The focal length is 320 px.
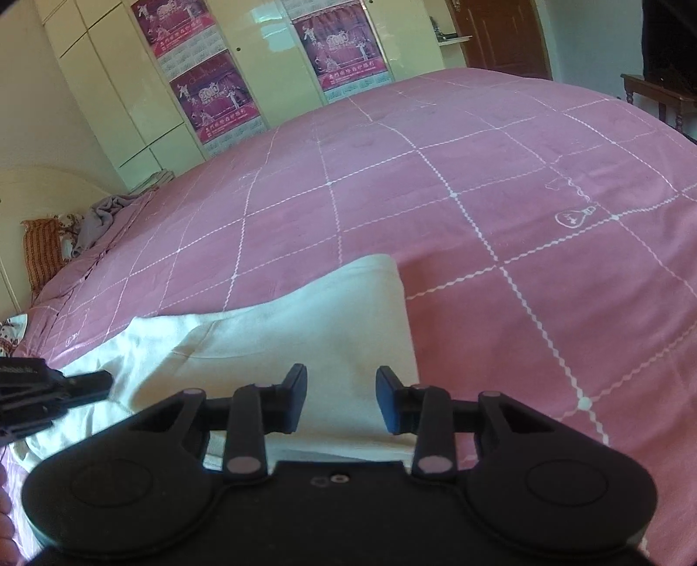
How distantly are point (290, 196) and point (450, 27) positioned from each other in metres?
2.19

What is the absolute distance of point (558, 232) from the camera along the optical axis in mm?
259

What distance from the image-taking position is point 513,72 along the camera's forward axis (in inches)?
72.19

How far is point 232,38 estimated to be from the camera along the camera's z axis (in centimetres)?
124.7

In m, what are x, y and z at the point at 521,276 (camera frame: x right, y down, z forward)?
(0.151, -0.017, 0.244)

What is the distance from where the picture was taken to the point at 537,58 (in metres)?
1.73

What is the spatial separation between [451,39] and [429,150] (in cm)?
174.9

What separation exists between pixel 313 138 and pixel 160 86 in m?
1.34

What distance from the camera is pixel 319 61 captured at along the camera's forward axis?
141.6 cm

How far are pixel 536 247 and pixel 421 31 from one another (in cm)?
181.0

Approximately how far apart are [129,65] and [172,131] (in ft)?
1.75

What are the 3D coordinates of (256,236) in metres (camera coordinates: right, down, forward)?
(-0.126, -0.090, 0.471)

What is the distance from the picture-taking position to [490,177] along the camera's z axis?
0.36m

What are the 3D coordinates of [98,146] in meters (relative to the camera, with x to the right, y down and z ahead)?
(-1.488, -0.920, 1.428)

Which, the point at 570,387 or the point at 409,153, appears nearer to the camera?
the point at 570,387

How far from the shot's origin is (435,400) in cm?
8.8

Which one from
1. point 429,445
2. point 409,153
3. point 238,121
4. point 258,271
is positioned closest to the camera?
point 429,445

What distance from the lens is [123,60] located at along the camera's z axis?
1.15 meters

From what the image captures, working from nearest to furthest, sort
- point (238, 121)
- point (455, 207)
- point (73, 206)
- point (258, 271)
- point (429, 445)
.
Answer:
point (429, 445) → point (455, 207) → point (258, 271) → point (73, 206) → point (238, 121)

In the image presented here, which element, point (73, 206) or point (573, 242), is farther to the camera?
point (73, 206)

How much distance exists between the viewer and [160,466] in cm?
5.1

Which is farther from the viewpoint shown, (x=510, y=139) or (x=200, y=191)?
(x=200, y=191)

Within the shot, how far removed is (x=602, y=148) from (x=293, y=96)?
5.352ft
